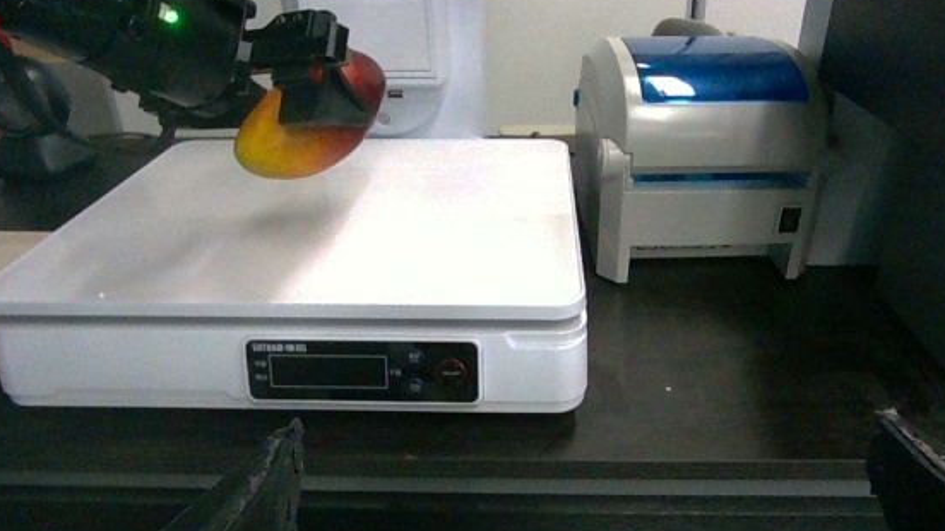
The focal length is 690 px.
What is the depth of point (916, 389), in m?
0.455
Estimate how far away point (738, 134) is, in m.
0.515
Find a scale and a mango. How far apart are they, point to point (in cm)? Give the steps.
Scale: at (331, 233), depth: about 45.8 cm
Mango: at (298, 137), depth: about 38.6 cm
Offset in the image plane: about 4.8 cm
Depth offset = 45.8 - 38.6 = 7.2 cm
Distance = sqrt(offset in the image plane^2 + depth offset^2) = sqrt(4.8^2 + 7.2^2) = 8.7 cm
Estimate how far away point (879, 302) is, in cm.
54.7
